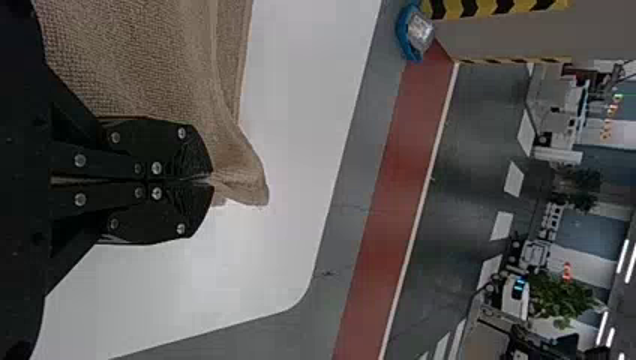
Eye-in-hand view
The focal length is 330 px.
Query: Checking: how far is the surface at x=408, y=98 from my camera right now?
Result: The surface at x=408, y=98 sits about 230.6 cm away.
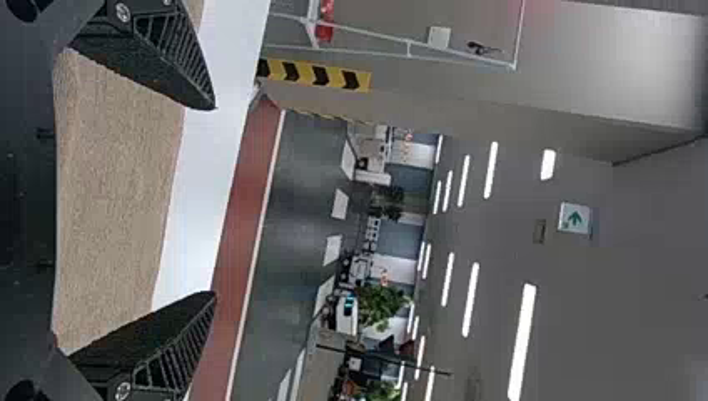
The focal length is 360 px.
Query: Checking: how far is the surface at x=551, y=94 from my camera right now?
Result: The surface at x=551, y=94 sits about 208.1 cm away.
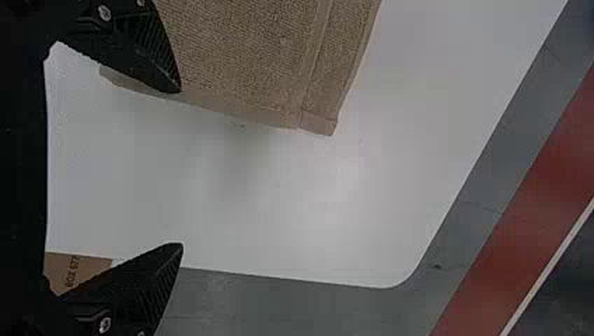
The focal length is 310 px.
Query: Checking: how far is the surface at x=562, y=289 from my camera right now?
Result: The surface at x=562, y=289 sits about 253.1 cm away.
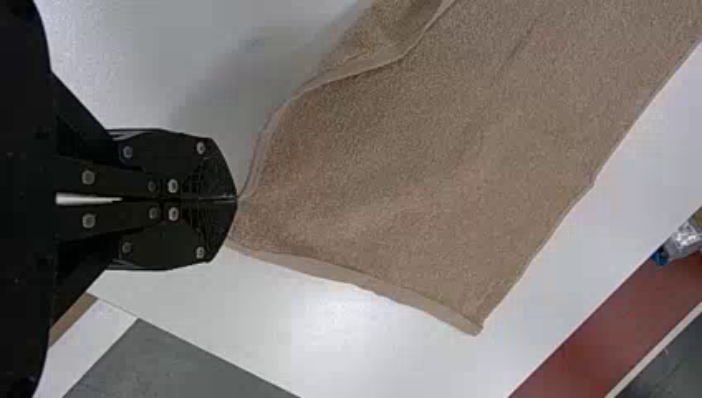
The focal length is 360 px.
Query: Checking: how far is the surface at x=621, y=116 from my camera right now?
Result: The surface at x=621, y=116 sits about 35.4 cm away.
